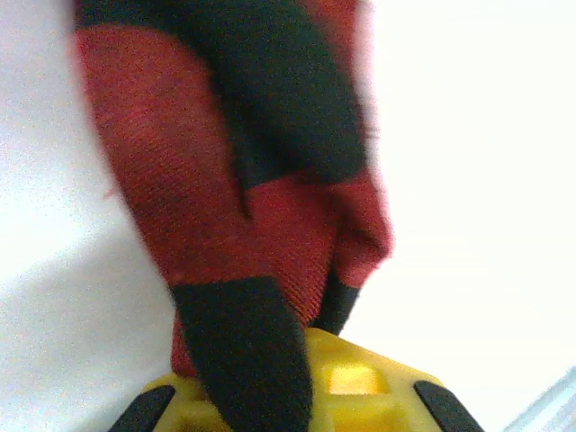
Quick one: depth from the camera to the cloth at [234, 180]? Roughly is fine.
Somewhere near 3 inches.
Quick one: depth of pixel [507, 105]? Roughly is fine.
Somewhere near 5 inches.
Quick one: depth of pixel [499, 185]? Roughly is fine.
Somewhere near 5 inches.
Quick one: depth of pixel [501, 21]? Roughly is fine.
Somewhere near 5 inches.
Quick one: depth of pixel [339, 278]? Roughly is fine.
Somewhere near 4 inches.
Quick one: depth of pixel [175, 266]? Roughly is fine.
Somewhere near 2 inches.
